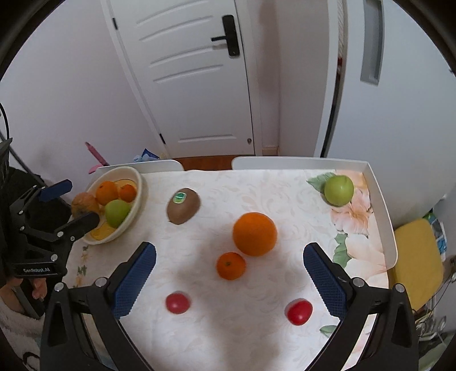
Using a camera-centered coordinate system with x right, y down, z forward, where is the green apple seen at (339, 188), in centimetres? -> (16.9, -0.9, 22.7)
